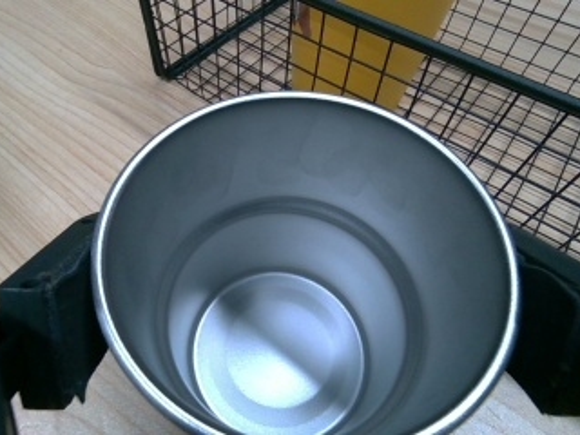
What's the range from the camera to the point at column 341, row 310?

Roughly 11.7 centimetres.

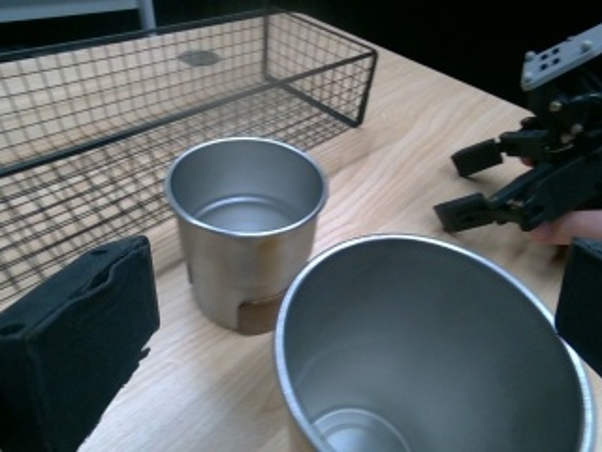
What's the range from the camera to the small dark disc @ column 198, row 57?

Roughly 50.0 centimetres.

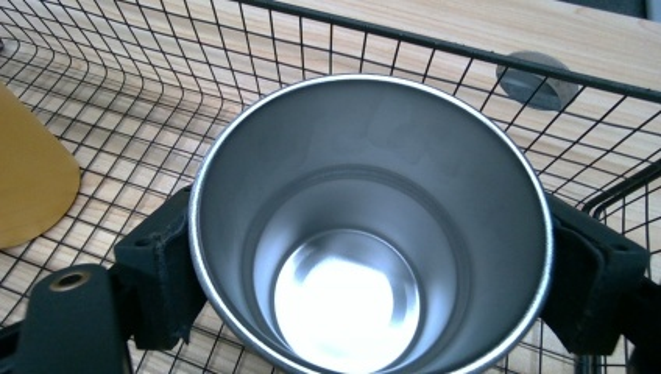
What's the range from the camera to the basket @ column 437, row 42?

Roughly 12.0 centimetres.

